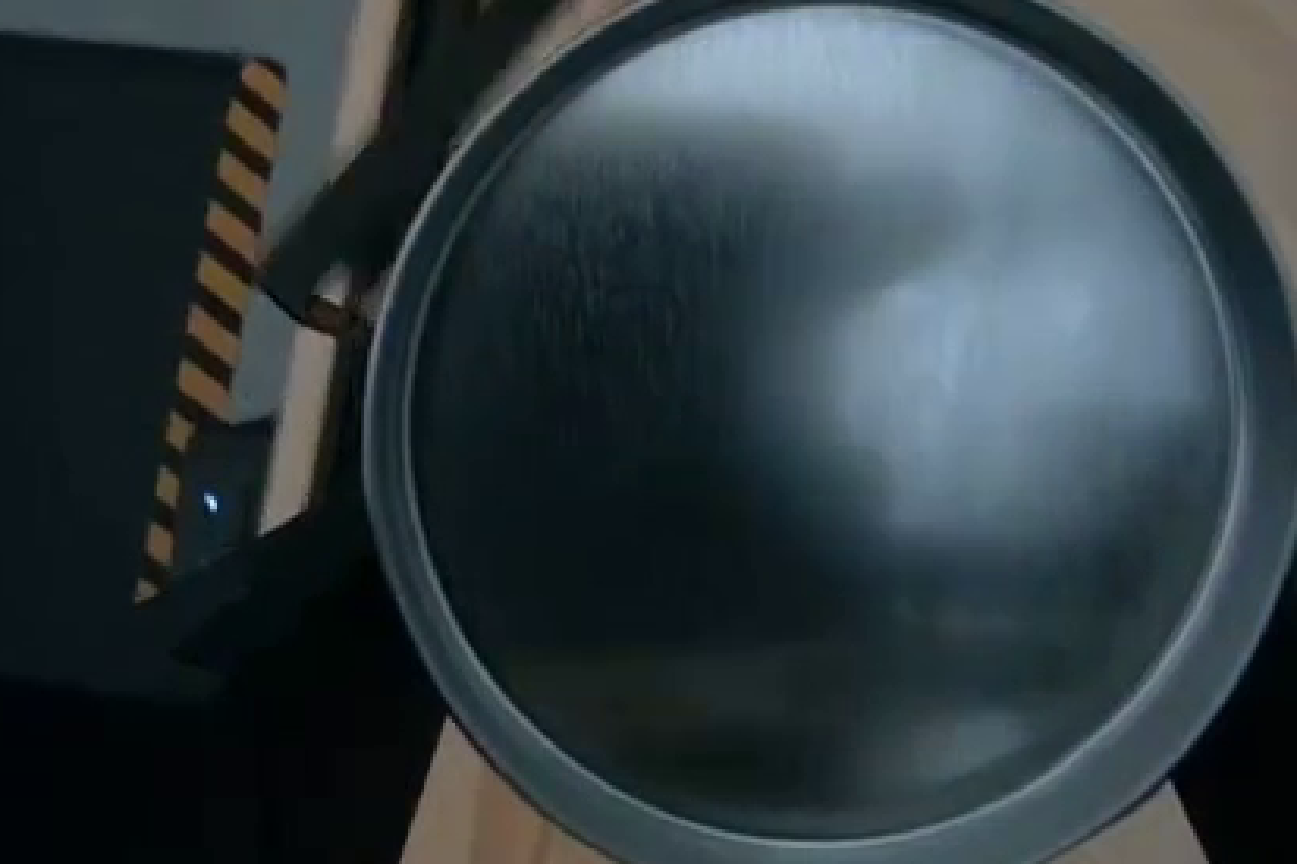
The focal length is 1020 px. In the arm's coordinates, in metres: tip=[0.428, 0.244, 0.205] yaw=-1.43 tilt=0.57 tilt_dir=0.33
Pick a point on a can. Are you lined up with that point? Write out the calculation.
Can: at (836, 400)
Where the gripper would land: (807, 495)
Error right in the image ≈ 0.004 m
Error up in the image ≈ 0.005 m
Image right, in the arm's axes = (cos(yaw), sin(yaw)) = (cos(-1.43), sin(-1.43)) = (0.140, -0.990)
Image up, in the arm's axes = (-sin(yaw), cos(yaw)) = (0.990, 0.140)
Move = error right × image right + error up × image up = 0.004 × (0.140, -0.990) + 0.005 × (0.990, 0.140) = (0.006, -0.003) m
Target = tip + move = (0.428, 0.244) + (0.006, -0.003) = (0.434, 0.241) m
Distance to move = √(0.006² + (-0.003)²) = 0.007 m
Lined up (within 0.02 m)? 0.007 < 0.02, so yes
